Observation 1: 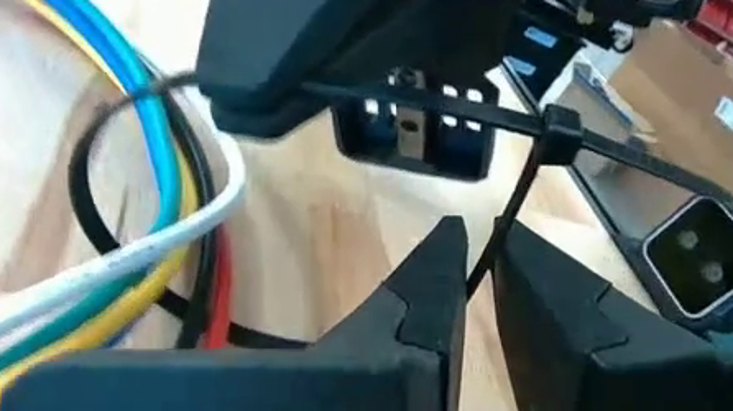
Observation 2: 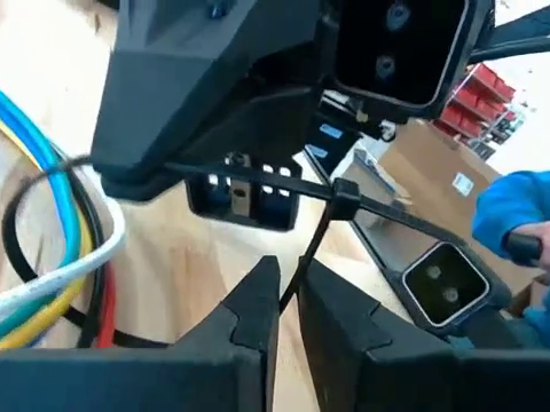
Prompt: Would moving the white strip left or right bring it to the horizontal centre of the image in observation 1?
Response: Right

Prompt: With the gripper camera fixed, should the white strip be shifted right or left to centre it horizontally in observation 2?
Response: Right

